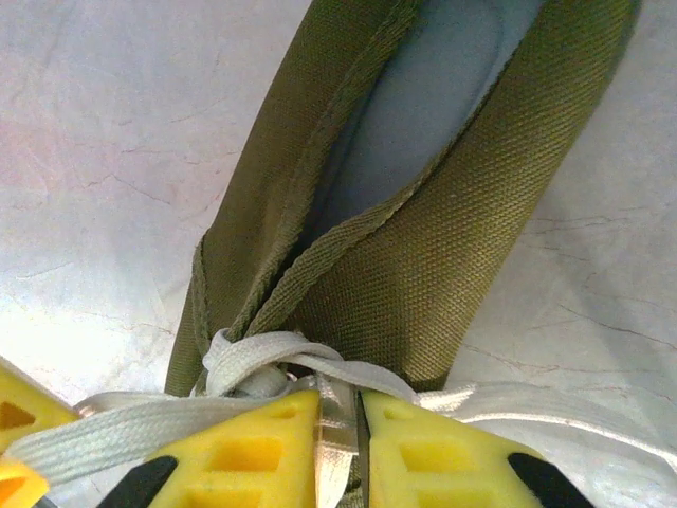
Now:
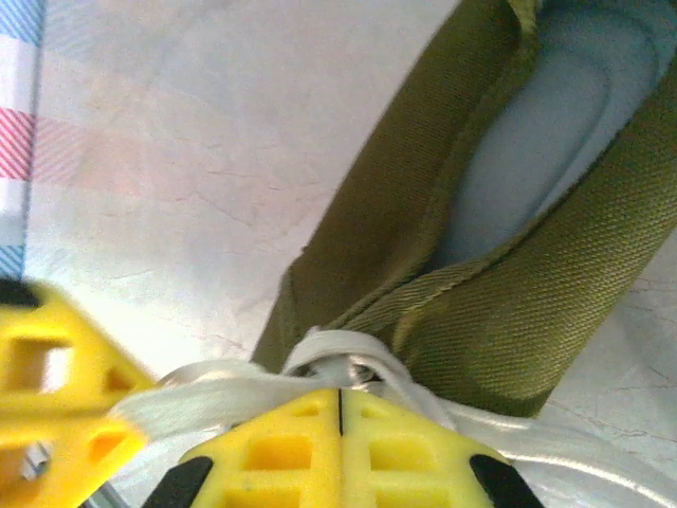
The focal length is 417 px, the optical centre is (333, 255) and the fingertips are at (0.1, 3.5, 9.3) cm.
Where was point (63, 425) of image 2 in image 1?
out of view
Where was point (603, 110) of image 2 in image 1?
[501, 43]
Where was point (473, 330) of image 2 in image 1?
[387, 285]
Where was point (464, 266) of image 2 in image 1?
[365, 217]
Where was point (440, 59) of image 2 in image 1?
[330, 1]
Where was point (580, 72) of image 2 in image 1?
[475, 11]
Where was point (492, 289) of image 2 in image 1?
[399, 239]
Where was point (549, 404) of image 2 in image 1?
[471, 351]
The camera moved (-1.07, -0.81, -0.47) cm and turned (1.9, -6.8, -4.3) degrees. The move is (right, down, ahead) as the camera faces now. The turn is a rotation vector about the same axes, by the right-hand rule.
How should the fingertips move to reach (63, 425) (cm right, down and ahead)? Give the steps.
Same point in image 1: out of view, so can't triangulate
Depth ~ 7.6 cm
Right of the camera = (x - centre x) * depth / focal length = (63 - 333) * 7.6 / 417 = -4.9 cm
Down from the camera = (y - centre y) * depth / focal length = (425 - 255) * 7.6 / 417 = 3.1 cm
Offset = (right, down, depth) - fingertips = (-4.9, 3.1, 7.6) - (0.1, 3.5, 9.3) = (-5.0, -0.4, -1.7) cm
Between the fingers? no
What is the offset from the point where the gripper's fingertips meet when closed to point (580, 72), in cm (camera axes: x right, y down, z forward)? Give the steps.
Same point in image 1: (475, 11)
Lens distortion: small
With the camera's turn undone = (475, 11) rotated by (-1.9, 6.8, 4.3) degrees = (548, 31)
Parallax in y = 31 - 72 = -41 px
Pixels from centre = 31 - 255 = -224 px
Depth = (focal length * move down - pixels from centre * move ahead) / parallax = (417 * (-0.81) - (-224) * (-0.47)) / (-41) = (-337.77 - 105.28) / (-41) = -443.05 / (-41) = 10.8 cm
Right of the camera = (x - centre x) * depth / focal length = (580 - 333) * 10.8 / 417 = 6.4 cm
Down from the camera = (y - centre y) * depth / focal length = (72 - 255) * 10.8 / 417 = -4.7 cm
Offset = (right, down, depth) - fingertips = (6.4, -4.7, 10.8) - (0.1, 3.5, 9.3) = (6.3, -8.2, 1.5) cm
Between the fingers? no
